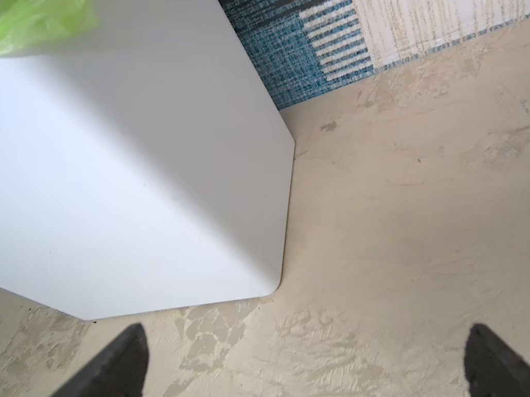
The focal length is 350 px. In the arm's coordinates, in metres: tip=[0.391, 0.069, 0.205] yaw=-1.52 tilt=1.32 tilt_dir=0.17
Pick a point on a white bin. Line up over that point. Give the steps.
White bin: pixel (85, 171)
Where the gripper would land: below the picture
Gap right in the picture ≈ -0.130 m
Gap up in the picture ≈ 0.104 m
Picture right, in the arm's axes = (cos(yaw), sin(yaw)) = (cos(-1.52), sin(-1.52)) = (0.051, -0.999)
Picture up, in the arm's axes = (-sin(yaw), cos(yaw)) = (0.999, 0.051)
Move = gap right * picture right + gap up * picture up = -0.130 * (0.051, -0.999) + 0.104 * (0.999, 0.051) = (0.097, 0.135) m
Goal = tip + move = (0.391, 0.069) + (0.097, 0.135) = (0.488, 0.204) m
Distance to move = sqrt(0.097^2 + 0.135^2) = 0.166 m
Lined up already (within 0.02 m)? 0.166 >= 0.02, so no
